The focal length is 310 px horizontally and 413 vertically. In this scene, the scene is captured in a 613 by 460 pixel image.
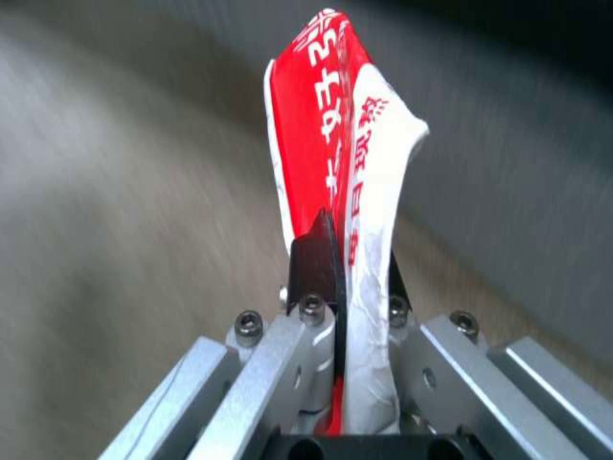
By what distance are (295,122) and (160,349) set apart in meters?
0.354

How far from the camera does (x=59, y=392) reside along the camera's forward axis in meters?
0.387

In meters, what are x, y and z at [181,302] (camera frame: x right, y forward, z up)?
(-0.169, 0.415, -0.071)

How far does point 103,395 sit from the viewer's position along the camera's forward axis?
1.288 ft

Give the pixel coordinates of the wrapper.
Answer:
[332, 146]

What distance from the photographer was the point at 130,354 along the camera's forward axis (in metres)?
0.405

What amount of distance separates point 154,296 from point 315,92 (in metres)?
0.369

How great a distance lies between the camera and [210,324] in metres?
0.408

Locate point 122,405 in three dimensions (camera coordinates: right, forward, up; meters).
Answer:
(-0.232, 0.390, -0.164)

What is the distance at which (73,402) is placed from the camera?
1.268 feet

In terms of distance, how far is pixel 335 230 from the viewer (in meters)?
0.122

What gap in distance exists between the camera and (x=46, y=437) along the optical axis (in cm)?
37.8

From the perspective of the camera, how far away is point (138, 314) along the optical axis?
0.416 metres
